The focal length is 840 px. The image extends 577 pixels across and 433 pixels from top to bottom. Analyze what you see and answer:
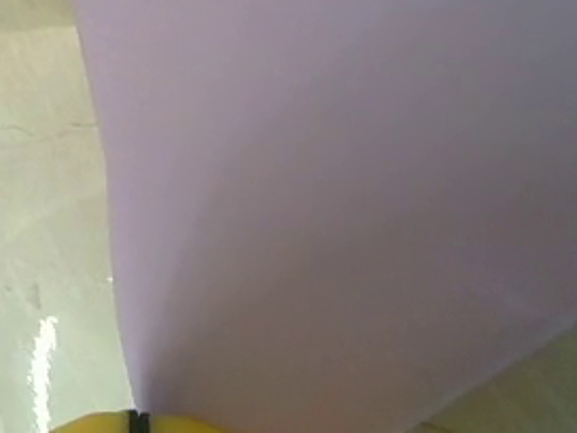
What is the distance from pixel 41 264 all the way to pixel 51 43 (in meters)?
0.03

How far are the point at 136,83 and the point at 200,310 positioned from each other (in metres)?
0.03

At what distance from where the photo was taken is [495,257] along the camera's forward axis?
70 millimetres

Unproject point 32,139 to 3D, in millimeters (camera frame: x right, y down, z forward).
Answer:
(-31, -9, 97)

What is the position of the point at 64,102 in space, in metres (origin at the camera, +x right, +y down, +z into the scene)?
(-0.025, -0.013, 0.092)

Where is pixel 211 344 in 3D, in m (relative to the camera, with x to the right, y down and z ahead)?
(-0.009, 0.014, 0.092)

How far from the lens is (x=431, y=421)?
0.08 meters

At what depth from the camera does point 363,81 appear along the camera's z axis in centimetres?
7.0

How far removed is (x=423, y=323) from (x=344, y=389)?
13mm

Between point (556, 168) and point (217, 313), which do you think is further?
point (217, 313)

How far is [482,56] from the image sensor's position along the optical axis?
0.209 ft

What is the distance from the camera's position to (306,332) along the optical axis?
8.4 cm

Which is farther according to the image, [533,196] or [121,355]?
[121,355]

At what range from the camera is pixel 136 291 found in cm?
9.7

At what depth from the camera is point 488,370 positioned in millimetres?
75

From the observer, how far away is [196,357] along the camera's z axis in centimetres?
9.5

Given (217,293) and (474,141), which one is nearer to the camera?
(474,141)

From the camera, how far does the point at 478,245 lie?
0.07m

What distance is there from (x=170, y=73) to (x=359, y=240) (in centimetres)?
2.4

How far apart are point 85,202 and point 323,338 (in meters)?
0.03

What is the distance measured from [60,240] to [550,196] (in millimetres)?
60
